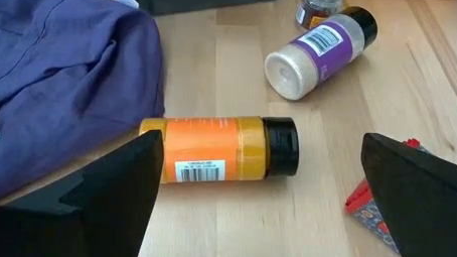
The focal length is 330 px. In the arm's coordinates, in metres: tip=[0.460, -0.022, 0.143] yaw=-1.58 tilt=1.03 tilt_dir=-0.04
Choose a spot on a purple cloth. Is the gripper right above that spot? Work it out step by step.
Purple cloth: at (31, 57)
Where the gripper would land: (230, 253)
Offset right in the picture ≈ -0.180 m
Offset up in the picture ≈ 0.155 m
Picture right, in the arm's axes = (cos(yaw), sin(yaw)) = (cos(-1.58), sin(-1.58)) = (-0.009, -1.000)
Picture up, in the arm's axes = (-sin(yaw), cos(yaw)) = (1.000, -0.009)
Move = offset right × picture right + offset up × picture up = -0.180 × (-0.009, -1.000) + 0.155 × (1.000, -0.009) = (0.157, 0.179) m
Goal = tip + move = (0.460, -0.022) + (0.157, 0.179) = (0.617, 0.157) m
Distance to move = √(0.157² + 0.179²) = 0.238 m
Lined up (within 0.02 m)? 0.238 ≥ 0.02, so no
